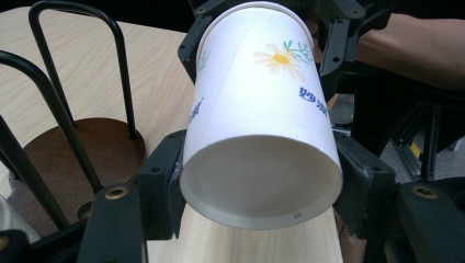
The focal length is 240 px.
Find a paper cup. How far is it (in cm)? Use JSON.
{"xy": [262, 176], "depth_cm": 7.0}
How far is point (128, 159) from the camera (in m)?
0.221
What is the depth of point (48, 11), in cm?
49.0
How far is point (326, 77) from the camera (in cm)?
10.8
